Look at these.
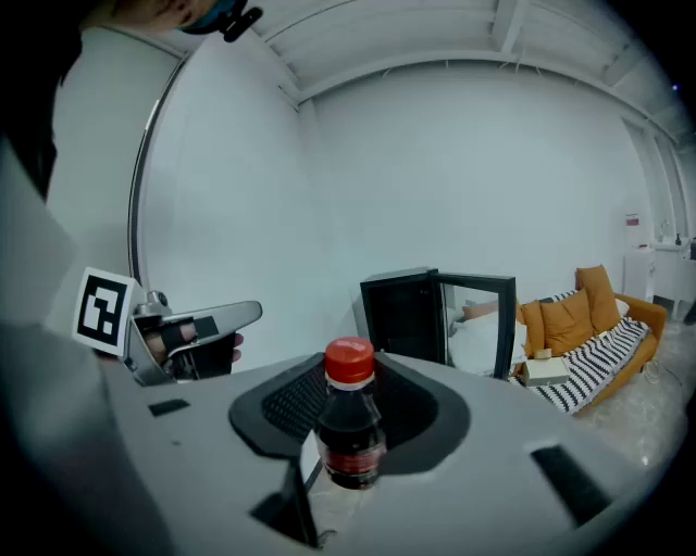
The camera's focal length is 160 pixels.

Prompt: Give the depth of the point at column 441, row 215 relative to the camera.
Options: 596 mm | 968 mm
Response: 968 mm

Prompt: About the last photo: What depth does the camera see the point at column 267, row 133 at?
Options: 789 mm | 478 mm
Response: 789 mm

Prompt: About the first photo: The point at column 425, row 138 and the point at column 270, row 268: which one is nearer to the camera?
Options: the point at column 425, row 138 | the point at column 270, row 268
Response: the point at column 270, row 268

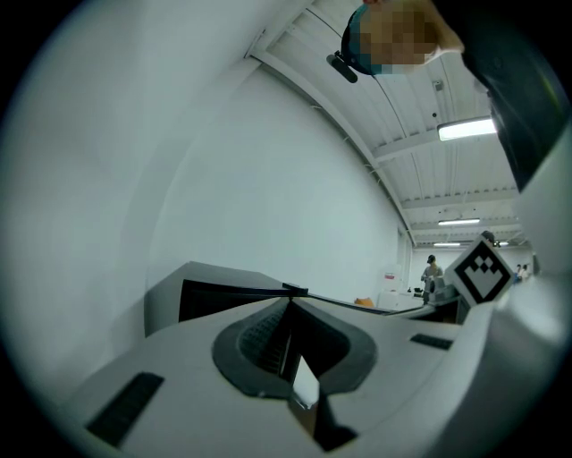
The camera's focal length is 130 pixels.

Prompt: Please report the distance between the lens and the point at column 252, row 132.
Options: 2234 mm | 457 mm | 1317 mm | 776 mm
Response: 776 mm

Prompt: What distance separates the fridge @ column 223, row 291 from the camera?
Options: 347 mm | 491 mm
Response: 347 mm

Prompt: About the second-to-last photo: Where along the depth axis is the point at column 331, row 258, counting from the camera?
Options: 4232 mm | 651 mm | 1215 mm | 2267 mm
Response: 1215 mm

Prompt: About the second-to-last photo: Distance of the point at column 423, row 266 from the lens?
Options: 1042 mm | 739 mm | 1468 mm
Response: 1042 mm

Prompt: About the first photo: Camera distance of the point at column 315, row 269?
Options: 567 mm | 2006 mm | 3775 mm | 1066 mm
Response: 1066 mm

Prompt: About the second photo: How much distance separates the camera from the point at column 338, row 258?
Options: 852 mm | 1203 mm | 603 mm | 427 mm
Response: 1203 mm

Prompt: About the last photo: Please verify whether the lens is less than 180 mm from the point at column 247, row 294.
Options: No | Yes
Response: No

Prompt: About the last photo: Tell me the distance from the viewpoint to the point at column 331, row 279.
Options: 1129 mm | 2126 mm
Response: 1129 mm

